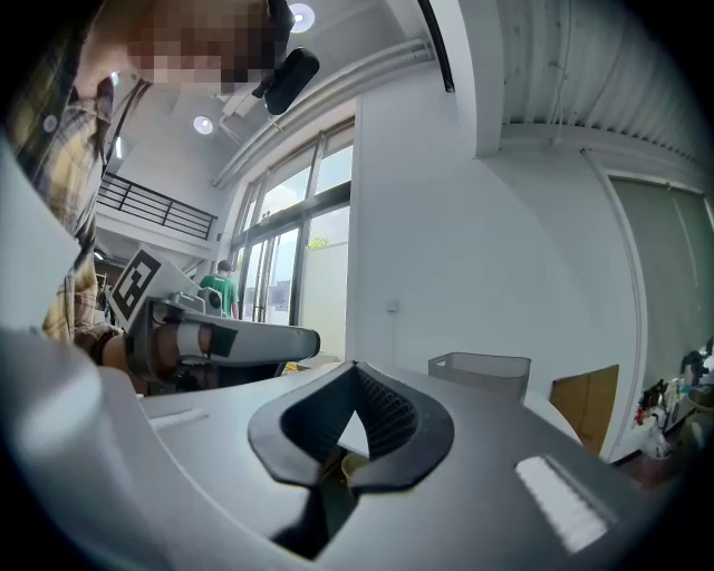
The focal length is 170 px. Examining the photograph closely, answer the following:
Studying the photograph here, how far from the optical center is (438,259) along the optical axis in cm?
105.4

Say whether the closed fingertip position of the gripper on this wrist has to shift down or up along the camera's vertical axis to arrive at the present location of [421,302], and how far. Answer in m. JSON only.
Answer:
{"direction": "down", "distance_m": 0.100}

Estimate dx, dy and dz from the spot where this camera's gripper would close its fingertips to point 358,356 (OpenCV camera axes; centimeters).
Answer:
(0.6, 52.4, 109.3)

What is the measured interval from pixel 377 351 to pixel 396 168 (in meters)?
1.536

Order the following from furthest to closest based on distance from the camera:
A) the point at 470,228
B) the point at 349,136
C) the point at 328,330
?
the point at 349,136
the point at 328,330
the point at 470,228

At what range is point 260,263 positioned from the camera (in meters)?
2.625

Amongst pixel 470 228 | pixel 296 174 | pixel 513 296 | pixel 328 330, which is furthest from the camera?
pixel 296 174

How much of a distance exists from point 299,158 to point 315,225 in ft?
6.939

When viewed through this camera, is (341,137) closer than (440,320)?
No

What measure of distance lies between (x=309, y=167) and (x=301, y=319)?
2.645 metres

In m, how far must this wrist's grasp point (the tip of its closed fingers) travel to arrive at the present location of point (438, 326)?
1.041

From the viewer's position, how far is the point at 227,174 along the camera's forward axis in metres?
3.730

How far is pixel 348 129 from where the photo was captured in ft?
7.998

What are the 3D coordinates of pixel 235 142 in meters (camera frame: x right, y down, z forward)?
(-3.234, -3.623, 3.100)

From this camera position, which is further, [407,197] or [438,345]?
[407,197]

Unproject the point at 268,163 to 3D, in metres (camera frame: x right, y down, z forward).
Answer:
(-2.218, -2.852, 3.366)

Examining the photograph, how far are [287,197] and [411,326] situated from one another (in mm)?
3022

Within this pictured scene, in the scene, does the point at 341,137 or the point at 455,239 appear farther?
the point at 341,137

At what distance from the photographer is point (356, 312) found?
4.167 feet

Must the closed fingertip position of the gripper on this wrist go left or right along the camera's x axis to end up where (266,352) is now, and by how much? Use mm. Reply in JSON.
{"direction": "left", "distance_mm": 58}

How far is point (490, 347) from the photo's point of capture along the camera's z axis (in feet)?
2.638

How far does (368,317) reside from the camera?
1221 mm

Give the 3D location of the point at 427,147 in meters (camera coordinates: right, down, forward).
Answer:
(0.618, -1.182, 1.223)

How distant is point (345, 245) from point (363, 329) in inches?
39.62

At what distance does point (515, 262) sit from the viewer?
0.806 meters

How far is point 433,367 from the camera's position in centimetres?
58.5

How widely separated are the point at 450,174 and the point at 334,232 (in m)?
1.394
